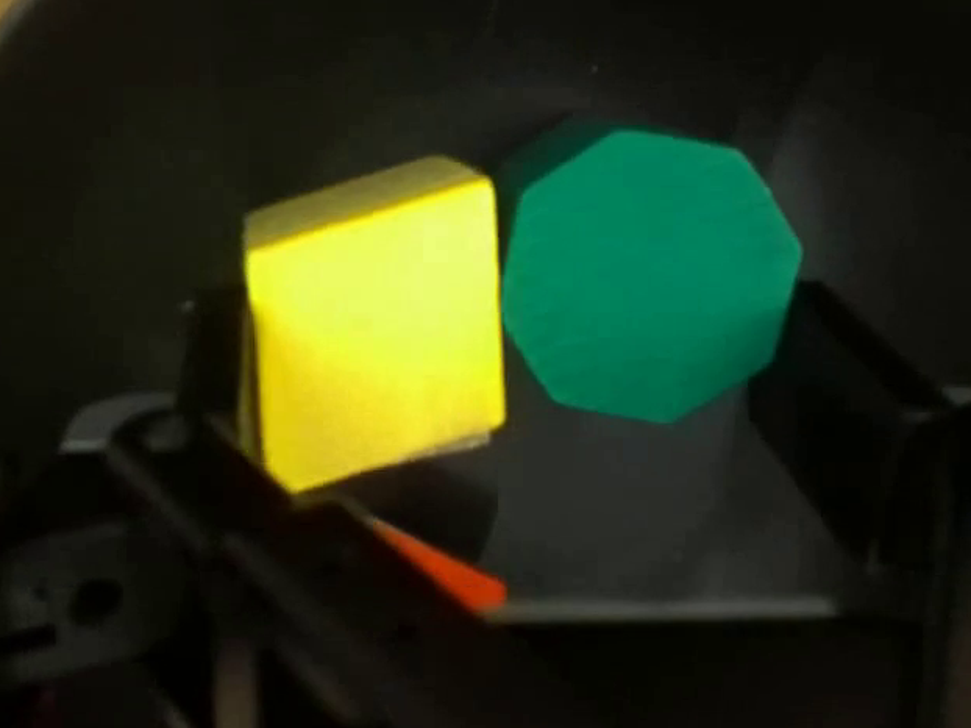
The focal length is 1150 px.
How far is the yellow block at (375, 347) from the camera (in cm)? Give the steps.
Actual size ≈ 4.1 cm
Opposite edges: (367, 177), (381, 465)
Size in pixels = √((381 - 367)² + (465 - 177)²) = 288 px
Depth = focal length × actual size / size in pixels = 1150 × 4.1 / 288 = 16.4 cm
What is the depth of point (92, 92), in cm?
13.8
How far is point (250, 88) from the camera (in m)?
0.164
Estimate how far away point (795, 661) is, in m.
0.088
